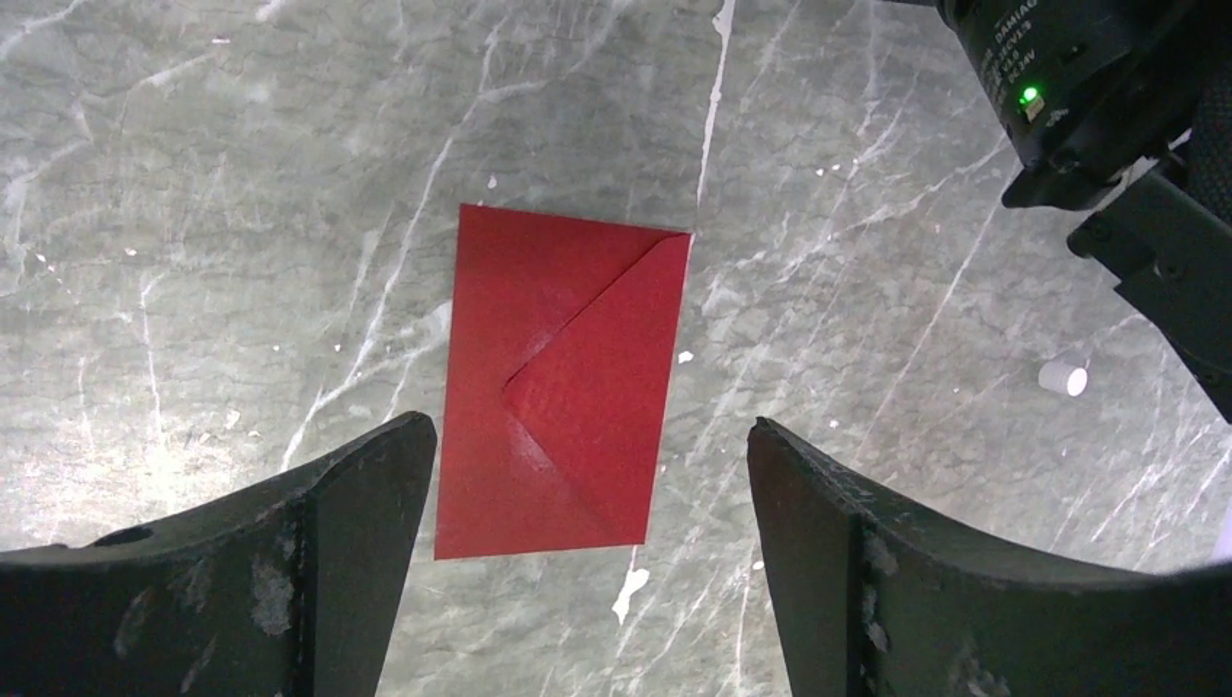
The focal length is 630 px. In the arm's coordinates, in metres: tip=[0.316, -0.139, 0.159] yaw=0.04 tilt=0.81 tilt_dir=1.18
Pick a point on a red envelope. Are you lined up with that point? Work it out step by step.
Red envelope: pixel (571, 283)
Where the gripper would land if lowered vertically: (473, 339)
Gap right in the picture ≈ 0.046 m
Gap up in the picture ≈ 0.024 m
Picture right, in the arm's axes = (cos(yaw), sin(yaw)) = (cos(0.04), sin(0.04)) = (0.999, 0.040)
Picture up, in the arm's axes = (-sin(yaw), cos(yaw)) = (-0.040, 0.999)
Move = gap right × picture right + gap up × picture up = 0.046 × (0.999, 0.040) + 0.024 × (-0.040, 0.999) = (0.045, 0.026) m
Goal = tip + move = (0.316, -0.139) + (0.045, 0.026) = (0.361, -0.113) m
Distance to move = √(0.045² + 0.026²) = 0.052 m
Lined up (within 0.02 m)? 0.052 ≥ 0.02, so no
